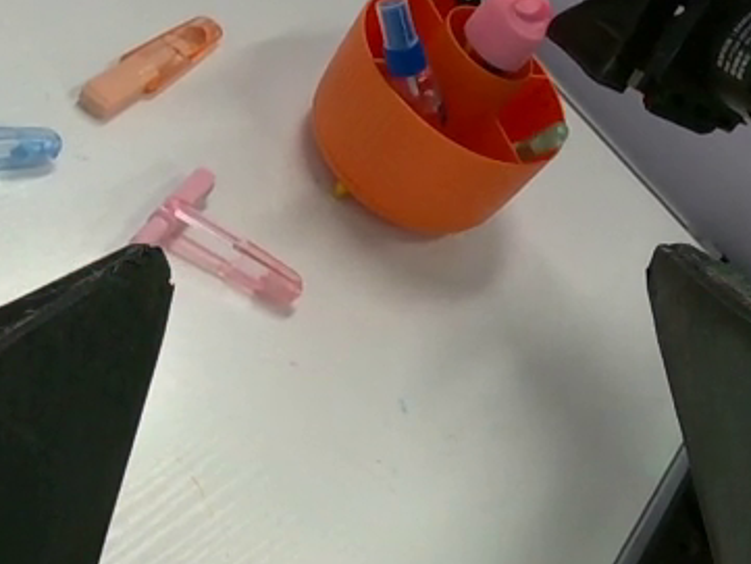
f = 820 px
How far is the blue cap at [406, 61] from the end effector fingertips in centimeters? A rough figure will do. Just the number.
30

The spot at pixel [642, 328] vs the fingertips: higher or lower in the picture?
lower

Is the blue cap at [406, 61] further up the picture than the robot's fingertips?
yes

